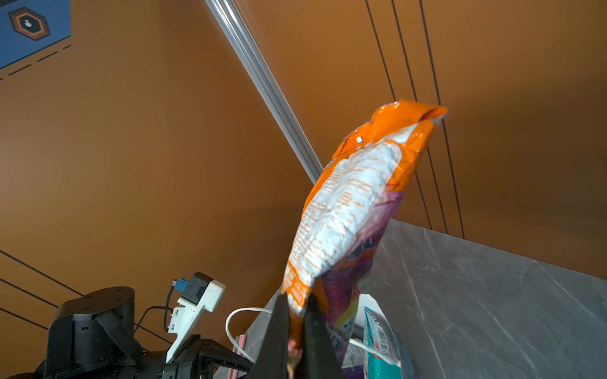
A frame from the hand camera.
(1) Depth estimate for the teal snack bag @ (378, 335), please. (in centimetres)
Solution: ~29.1 cm
